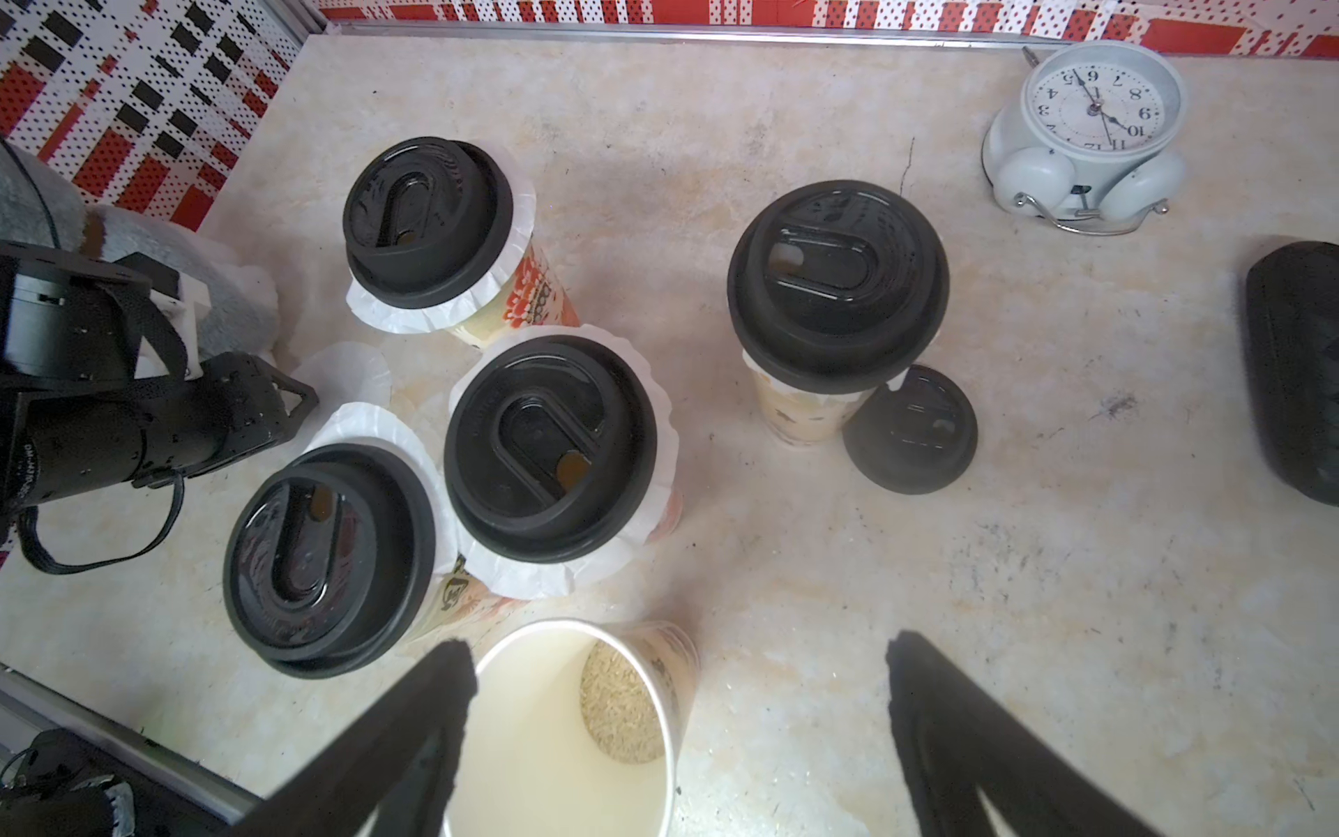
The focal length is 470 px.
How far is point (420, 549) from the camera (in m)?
0.19
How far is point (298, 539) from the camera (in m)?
0.19
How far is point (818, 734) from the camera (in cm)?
30.1
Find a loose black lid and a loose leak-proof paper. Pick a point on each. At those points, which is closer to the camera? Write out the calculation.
Loose black lid: pixel (909, 433), depth ≈ 33.0 cm
Loose leak-proof paper: pixel (351, 373), depth ≈ 44.2 cm
Compare the depths: 33.0 < 44.2
Closer: loose black lid
